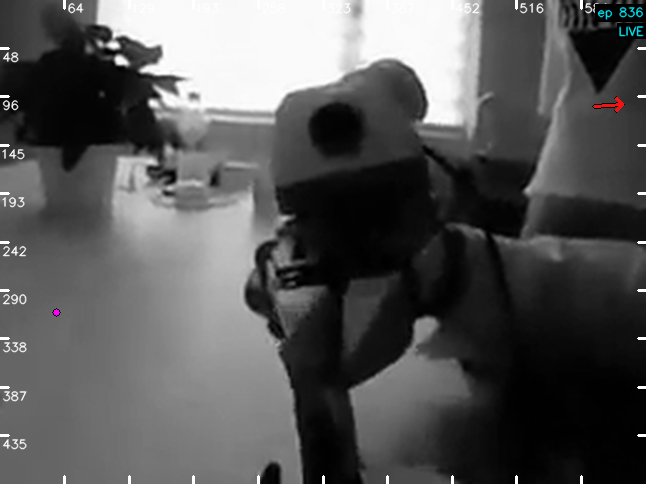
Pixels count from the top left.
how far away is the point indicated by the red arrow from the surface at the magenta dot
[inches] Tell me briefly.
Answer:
Somewhere around 24.5in.
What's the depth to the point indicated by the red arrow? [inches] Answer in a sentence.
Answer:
The point indicated by the red arrow sits about 19.3in away.
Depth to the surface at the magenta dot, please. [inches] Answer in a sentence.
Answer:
The depth is 18.6in.
